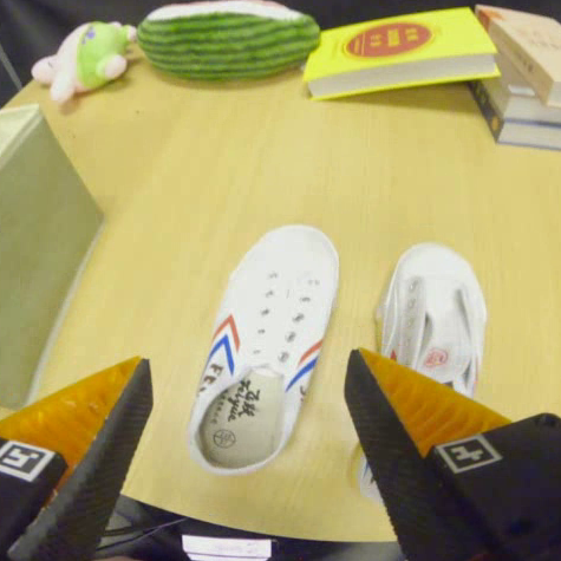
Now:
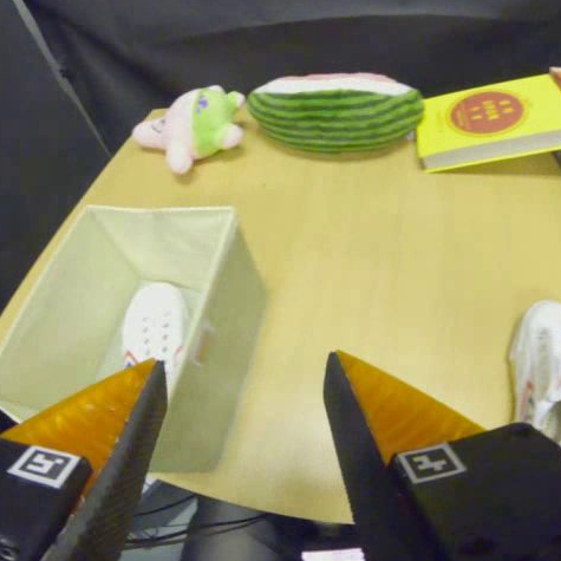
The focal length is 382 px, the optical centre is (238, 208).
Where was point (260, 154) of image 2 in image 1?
[144, 84]
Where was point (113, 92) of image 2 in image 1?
[33, 38]
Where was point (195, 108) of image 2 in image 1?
[82, 39]
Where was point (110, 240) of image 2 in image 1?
out of view
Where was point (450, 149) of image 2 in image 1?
[336, 73]
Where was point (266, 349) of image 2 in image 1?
[91, 274]
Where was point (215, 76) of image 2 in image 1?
[121, 15]
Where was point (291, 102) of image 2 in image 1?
[167, 26]
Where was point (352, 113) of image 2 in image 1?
[227, 35]
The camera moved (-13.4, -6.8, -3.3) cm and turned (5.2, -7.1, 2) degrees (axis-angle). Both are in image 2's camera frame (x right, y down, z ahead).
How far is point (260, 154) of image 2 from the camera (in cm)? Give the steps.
Same point in image 1: (144, 84)
Lens distortion: too large to triangulate
Estimated depth: about 71.1 cm
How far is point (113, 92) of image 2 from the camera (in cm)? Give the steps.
Same point in image 1: (33, 38)
Lens distortion: too large to triangulate
Estimated depth: about 97.0 cm
